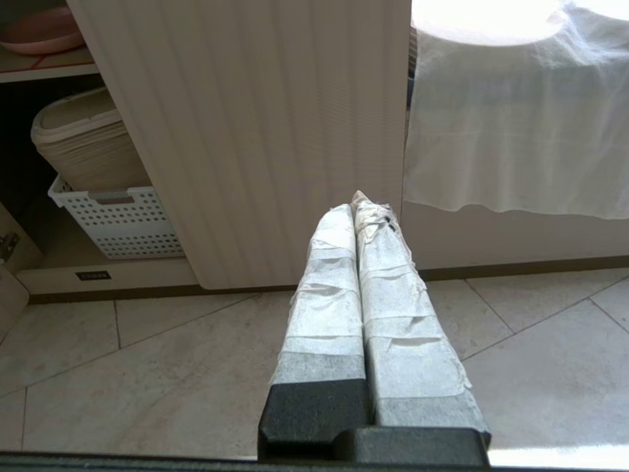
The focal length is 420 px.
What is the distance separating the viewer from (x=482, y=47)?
1.848 feet

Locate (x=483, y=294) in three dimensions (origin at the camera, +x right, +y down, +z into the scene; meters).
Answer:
(0.344, 0.117, 0.847)

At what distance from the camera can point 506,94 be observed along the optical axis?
1.933 feet

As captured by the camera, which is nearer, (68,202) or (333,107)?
(333,107)

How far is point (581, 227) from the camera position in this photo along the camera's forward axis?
0.770m

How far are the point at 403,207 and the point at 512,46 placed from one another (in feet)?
0.958

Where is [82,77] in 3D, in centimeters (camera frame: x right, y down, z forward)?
(-45.8, -31.3, 83.2)

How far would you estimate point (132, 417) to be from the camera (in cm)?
76.0

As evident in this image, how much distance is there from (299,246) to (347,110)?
29.1cm

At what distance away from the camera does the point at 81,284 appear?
0.905 meters

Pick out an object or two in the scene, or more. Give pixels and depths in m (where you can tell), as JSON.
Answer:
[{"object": "closed door", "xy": [265, 132], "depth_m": 0.623}, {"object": "dish", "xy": [39, 33]}]

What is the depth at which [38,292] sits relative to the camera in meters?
0.929

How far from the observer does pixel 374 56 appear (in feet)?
1.786

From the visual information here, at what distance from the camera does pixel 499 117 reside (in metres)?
0.608

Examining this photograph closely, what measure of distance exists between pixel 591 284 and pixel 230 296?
75.1cm

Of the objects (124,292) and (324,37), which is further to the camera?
(124,292)

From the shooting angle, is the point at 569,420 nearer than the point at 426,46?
No

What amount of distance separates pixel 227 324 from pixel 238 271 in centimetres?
12.1
